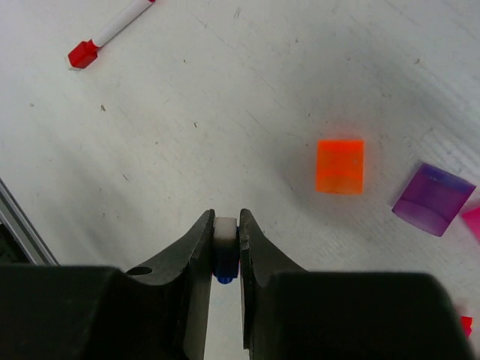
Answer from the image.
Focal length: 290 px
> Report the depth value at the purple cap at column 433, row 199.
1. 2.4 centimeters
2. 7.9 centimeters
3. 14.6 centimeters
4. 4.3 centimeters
3
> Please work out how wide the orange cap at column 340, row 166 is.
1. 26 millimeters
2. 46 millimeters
1
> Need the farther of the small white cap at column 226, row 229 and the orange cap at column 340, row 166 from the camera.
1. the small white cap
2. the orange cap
2
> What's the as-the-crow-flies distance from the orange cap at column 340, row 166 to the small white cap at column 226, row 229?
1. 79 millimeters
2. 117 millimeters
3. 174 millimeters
1
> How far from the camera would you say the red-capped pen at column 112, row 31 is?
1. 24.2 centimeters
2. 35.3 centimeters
1
